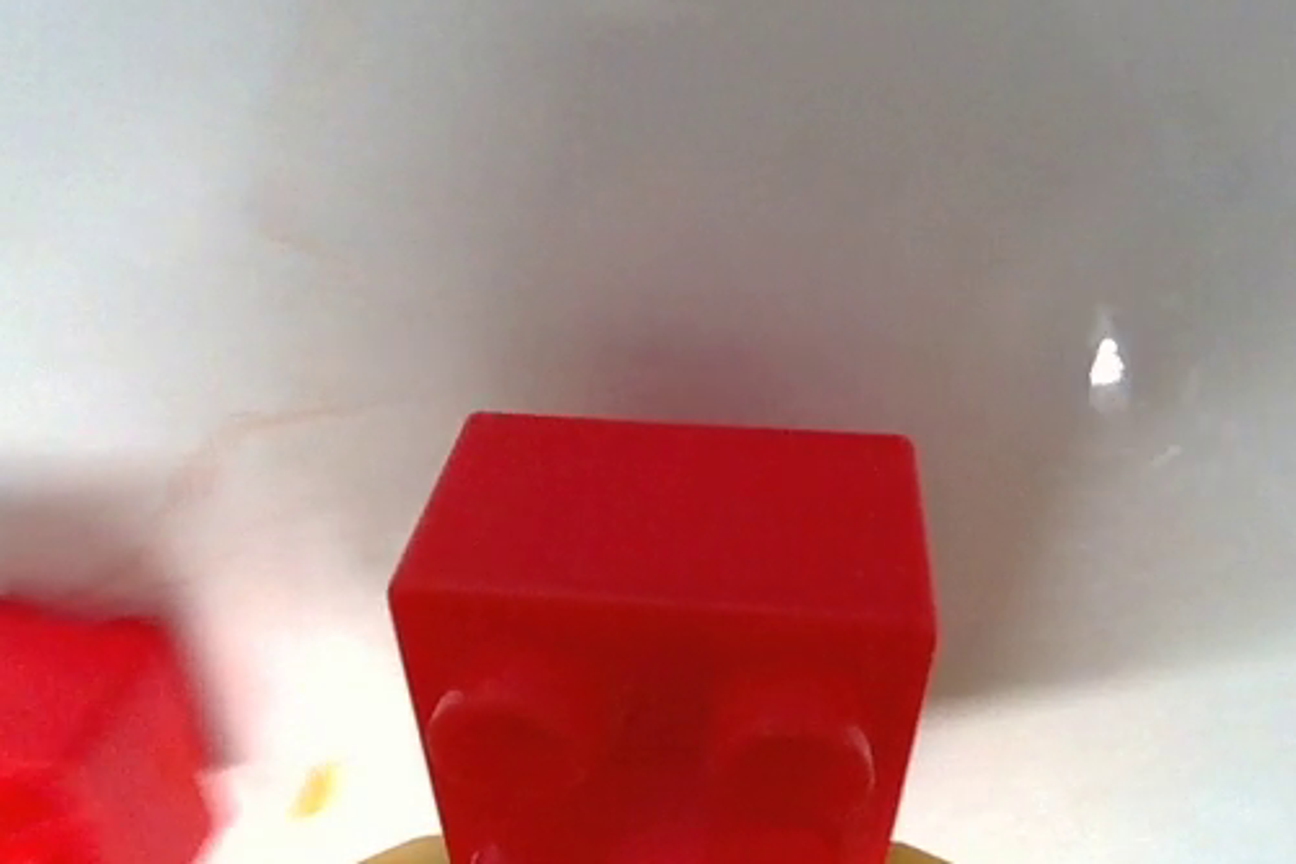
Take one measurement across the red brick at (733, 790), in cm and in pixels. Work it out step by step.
Real span ≈ 3.1 cm
Edge pixels: (430, 774), (898, 799)
Apparent span = √((898 − 430)² + (799 − 774)²) = 469 px
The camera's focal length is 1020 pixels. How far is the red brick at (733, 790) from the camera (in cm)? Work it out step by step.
Distance = focal length × real span ÷ apparent span = 1020 × 3.1 ÷ 469 = 6.7 cm
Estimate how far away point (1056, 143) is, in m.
0.070
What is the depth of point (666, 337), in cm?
8.3
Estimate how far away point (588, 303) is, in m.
0.082
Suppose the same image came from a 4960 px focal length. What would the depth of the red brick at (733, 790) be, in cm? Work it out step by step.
Distance = focal length × real span ÷ apparent span = 4960 × 3.1 ÷ 469 = 32.8 cm
